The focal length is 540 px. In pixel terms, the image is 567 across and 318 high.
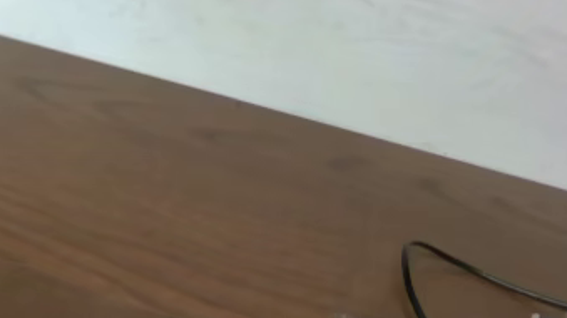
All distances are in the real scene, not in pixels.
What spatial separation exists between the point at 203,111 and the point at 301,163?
0.13 metres

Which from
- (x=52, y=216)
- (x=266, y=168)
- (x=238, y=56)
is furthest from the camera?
(x=238, y=56)

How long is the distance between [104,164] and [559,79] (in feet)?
1.50

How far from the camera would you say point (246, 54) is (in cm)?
60.6

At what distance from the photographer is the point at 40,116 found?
1.609ft

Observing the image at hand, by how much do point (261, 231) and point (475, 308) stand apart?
0.537 feet

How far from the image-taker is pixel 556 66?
57.2 cm

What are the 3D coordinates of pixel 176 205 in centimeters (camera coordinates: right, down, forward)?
(-8.4, 3.6, 41.9)

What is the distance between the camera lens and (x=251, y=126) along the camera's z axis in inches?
22.64

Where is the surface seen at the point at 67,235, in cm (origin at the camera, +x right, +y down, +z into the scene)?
(-14.8, 5.2, 35.9)

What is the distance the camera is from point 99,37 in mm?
620

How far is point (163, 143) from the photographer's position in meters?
0.50

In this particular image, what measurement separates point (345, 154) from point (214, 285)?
10.02 inches

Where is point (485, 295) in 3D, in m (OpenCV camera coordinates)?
(0.150, 0.102, 0.414)

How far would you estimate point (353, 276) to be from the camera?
393 millimetres

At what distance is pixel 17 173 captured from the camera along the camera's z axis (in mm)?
407

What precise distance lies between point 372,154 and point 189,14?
24.9 centimetres

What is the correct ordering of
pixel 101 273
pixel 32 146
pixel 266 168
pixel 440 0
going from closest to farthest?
pixel 101 273
pixel 32 146
pixel 266 168
pixel 440 0

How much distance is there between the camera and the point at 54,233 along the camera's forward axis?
0.36m

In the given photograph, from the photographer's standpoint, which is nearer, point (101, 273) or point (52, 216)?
point (101, 273)

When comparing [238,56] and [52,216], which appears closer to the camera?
[52,216]

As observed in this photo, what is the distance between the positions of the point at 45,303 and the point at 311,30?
1.300ft

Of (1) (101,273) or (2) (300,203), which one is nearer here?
(1) (101,273)
